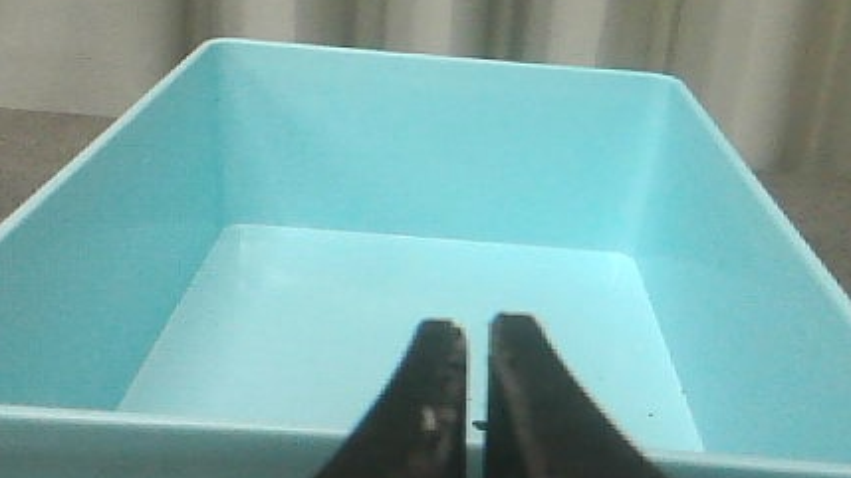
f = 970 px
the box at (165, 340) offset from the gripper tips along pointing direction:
262 mm.
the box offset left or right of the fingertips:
125 mm left.
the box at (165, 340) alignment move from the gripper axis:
125 mm left and 144 mm down.
